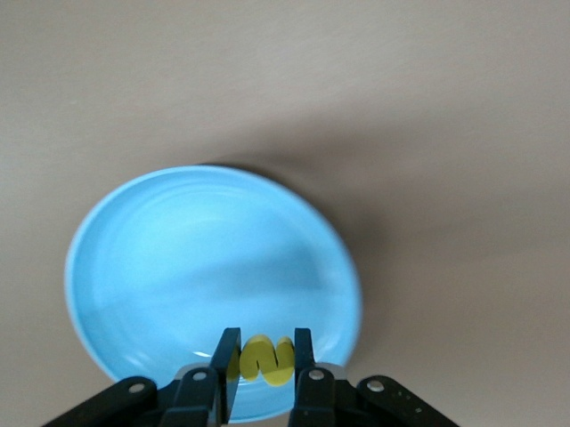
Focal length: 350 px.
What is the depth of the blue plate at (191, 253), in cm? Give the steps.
Real size ~ 19.5 cm
Opposite edges: (66, 289), (348, 255)
Size in the image = sqrt((348 - 66)**2 + (289 - 255)**2) = 284 px
Distance = focal length * real size / size in the image = 350 * 19.5 / 284 = 24.0 cm
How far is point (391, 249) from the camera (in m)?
0.244
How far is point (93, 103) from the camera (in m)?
0.222
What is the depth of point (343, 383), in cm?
12.0
